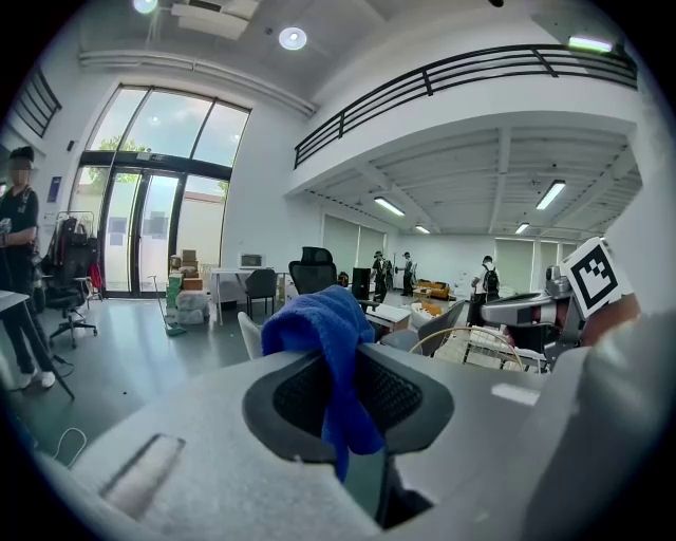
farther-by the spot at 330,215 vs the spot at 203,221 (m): 1.70
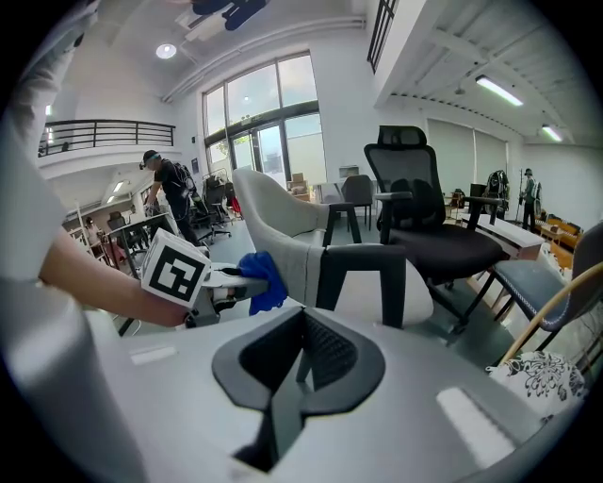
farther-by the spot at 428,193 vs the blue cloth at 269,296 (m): 0.44
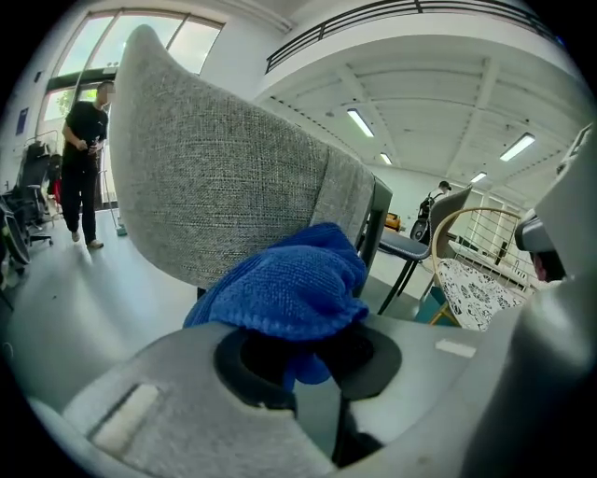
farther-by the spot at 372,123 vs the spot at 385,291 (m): 1.52
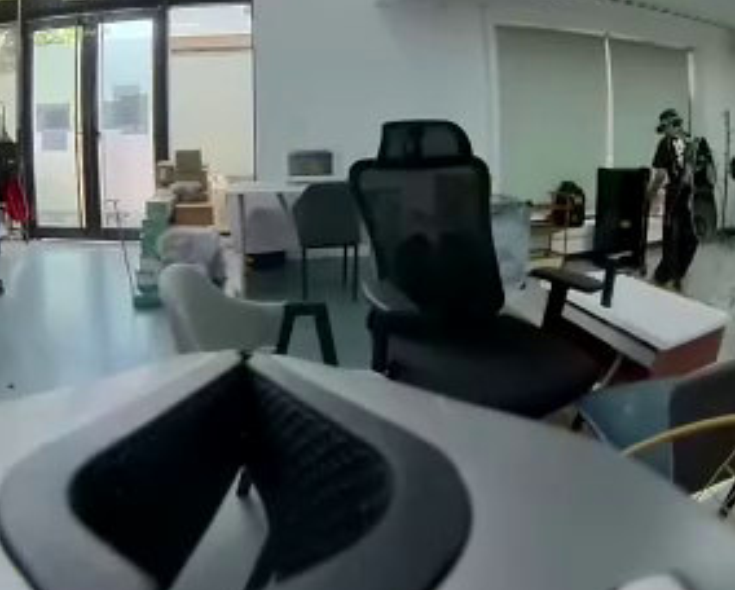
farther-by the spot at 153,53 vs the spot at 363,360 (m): 0.73
